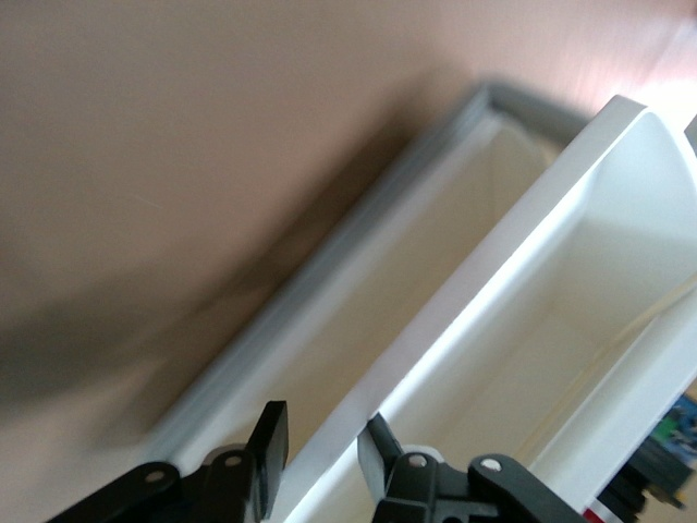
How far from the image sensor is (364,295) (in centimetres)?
24.0

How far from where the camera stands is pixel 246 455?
0.119m

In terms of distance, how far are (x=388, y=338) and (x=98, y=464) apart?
16.5 cm

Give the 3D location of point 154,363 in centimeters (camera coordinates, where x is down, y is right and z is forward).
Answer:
(4.3, -8.8, 18.7)

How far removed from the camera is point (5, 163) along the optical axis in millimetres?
100

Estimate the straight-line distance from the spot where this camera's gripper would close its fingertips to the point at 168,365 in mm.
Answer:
83

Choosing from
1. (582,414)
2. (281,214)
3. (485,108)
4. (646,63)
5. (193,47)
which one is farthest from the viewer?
(646,63)

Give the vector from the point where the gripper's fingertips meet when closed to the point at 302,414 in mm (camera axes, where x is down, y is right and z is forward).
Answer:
(26, -19, 85)

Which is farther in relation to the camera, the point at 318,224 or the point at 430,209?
the point at 430,209

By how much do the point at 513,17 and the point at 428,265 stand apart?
0.138 m

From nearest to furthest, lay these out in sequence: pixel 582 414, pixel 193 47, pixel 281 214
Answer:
pixel 193 47, pixel 281 214, pixel 582 414

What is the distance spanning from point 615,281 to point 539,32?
154 millimetres

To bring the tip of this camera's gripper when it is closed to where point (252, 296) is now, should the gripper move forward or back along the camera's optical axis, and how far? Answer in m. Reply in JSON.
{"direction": "forward", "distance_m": 0.045}

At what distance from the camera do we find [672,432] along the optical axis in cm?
19.1

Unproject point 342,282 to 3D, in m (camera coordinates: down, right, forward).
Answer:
(0.009, -0.005, 0.229)

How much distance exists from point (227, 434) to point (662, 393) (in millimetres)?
212

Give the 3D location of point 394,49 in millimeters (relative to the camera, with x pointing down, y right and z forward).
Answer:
(-87, 17, 168)

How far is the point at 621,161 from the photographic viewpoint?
0.186m

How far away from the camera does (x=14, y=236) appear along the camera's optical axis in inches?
4.38

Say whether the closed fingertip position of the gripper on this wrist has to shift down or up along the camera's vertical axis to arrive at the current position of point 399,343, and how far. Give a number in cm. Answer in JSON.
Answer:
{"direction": "up", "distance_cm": 3.6}

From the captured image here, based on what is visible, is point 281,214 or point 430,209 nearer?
point 281,214

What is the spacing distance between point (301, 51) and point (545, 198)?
0.324 ft

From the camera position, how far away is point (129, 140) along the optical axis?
0.117 metres

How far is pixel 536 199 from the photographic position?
15.2 cm

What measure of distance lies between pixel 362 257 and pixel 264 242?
61 millimetres

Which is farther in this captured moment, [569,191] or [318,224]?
[318,224]

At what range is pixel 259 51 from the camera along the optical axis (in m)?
0.127
